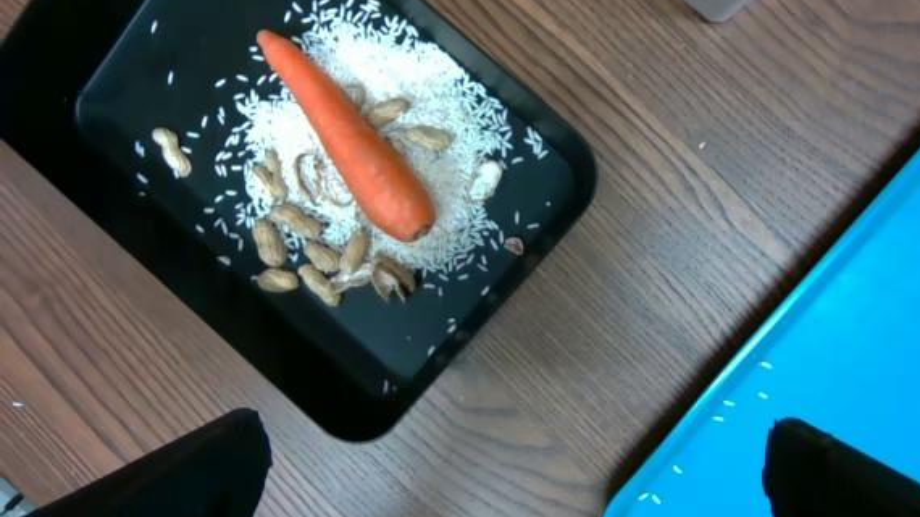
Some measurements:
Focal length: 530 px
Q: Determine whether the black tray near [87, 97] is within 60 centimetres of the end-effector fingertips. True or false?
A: True.
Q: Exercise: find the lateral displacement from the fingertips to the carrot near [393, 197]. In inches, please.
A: 2.2 to the left
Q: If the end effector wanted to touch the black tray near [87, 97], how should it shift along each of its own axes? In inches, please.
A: 9.4 to the left; 0.9 up; 8.9 forward
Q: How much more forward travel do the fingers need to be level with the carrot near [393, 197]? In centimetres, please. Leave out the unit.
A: 15.3
